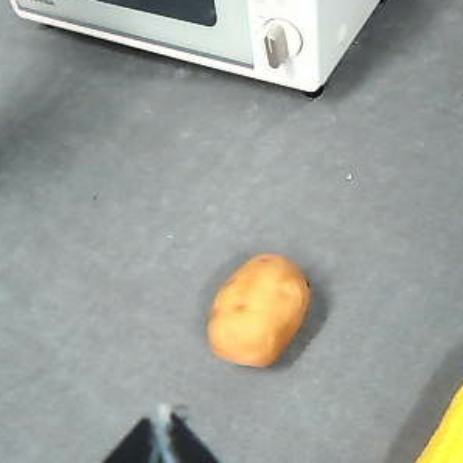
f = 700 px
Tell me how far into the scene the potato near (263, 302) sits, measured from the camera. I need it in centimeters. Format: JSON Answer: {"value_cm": 48.3}
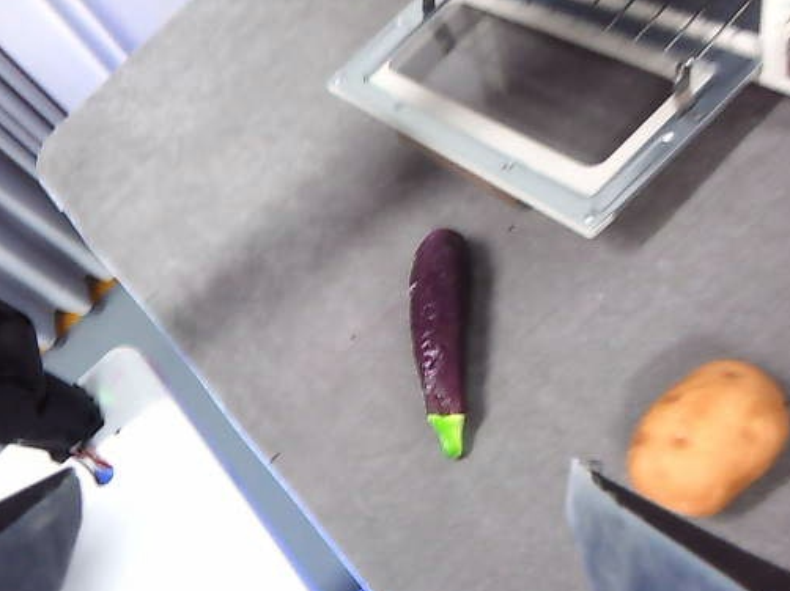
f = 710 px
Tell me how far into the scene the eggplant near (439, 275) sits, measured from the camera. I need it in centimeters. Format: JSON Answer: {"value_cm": 49.1}
